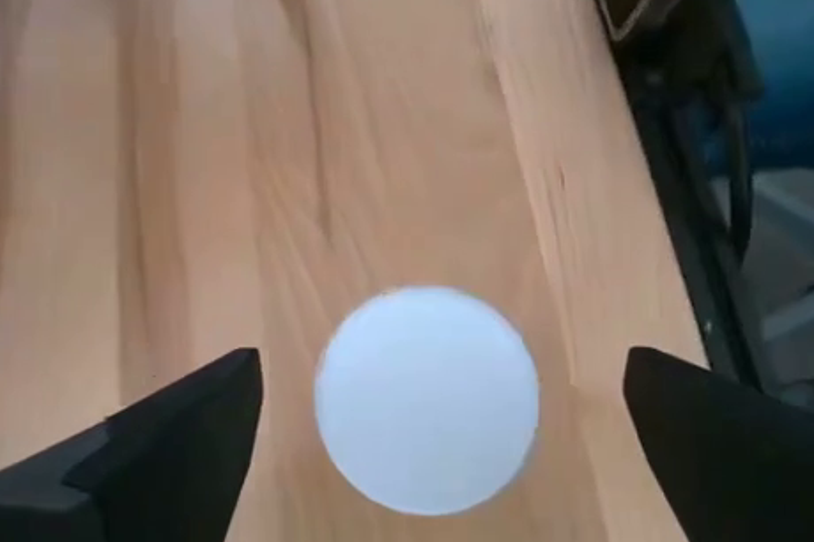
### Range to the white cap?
Approx. 11.3 cm.

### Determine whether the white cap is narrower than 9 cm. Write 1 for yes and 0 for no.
1

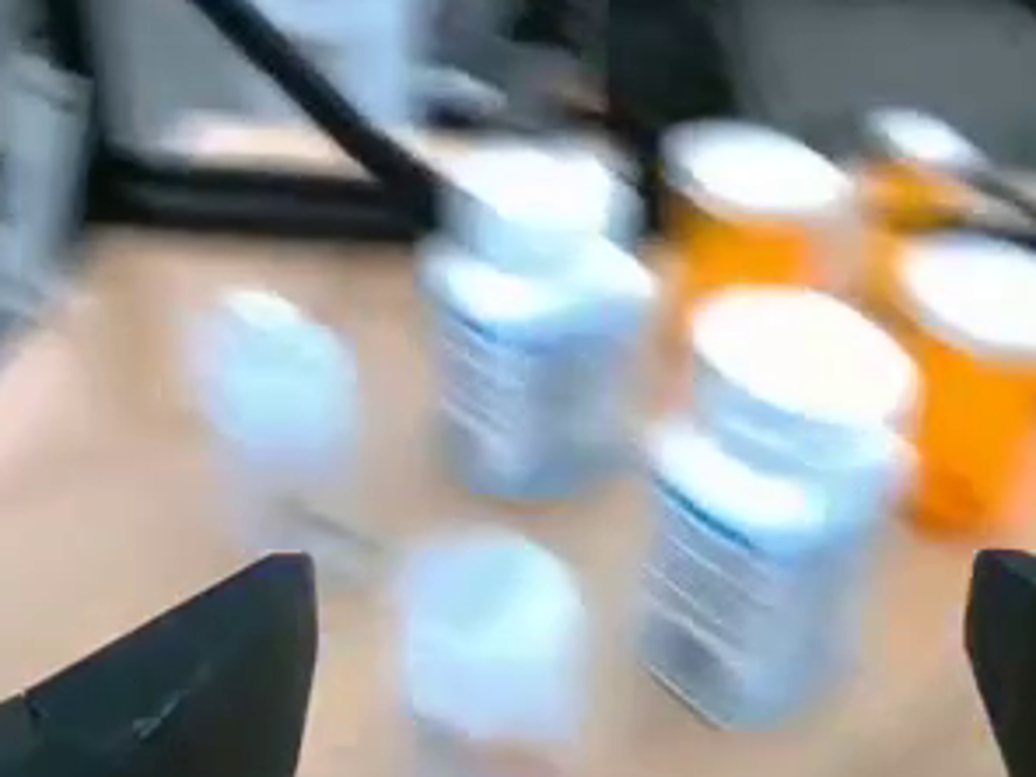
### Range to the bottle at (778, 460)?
Approx. 21.1 cm.

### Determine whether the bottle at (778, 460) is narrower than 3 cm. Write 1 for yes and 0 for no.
0

